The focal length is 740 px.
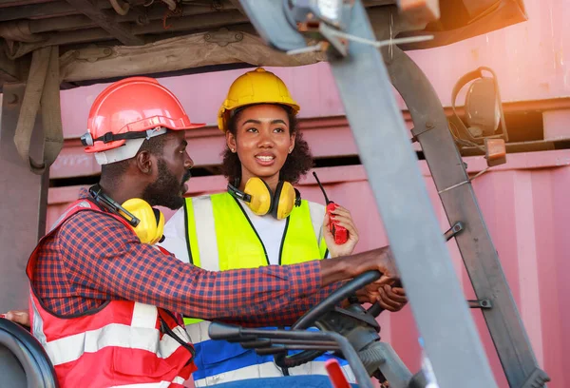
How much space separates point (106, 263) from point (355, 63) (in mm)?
1034

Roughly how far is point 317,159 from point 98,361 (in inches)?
108

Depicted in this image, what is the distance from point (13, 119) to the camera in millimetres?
3246

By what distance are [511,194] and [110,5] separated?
2.63 meters

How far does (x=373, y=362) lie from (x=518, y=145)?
2763mm

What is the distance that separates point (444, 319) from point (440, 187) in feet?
4.26

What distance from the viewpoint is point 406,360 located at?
169 inches

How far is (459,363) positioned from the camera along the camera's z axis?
1467 mm

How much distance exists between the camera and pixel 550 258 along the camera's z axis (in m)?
4.26

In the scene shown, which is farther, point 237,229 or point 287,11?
point 237,229

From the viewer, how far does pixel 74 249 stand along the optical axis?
2.26 meters

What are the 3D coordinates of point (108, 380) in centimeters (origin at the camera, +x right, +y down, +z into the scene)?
(-53, 57, 223)

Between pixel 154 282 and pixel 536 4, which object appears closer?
pixel 154 282

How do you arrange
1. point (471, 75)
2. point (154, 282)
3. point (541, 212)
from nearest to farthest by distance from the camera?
point (154, 282), point (471, 75), point (541, 212)

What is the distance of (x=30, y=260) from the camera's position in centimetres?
235

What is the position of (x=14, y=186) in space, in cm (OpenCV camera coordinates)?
(-117, -3, 319)

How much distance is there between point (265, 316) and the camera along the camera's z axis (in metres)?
2.51

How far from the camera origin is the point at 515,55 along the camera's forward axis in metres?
4.48

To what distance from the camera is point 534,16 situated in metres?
4.44

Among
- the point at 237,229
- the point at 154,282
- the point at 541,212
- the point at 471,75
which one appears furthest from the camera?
the point at 541,212

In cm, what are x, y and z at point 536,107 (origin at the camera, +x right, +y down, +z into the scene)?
(153, -52, 447)

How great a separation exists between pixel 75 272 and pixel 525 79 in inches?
124

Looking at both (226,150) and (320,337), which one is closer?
(320,337)
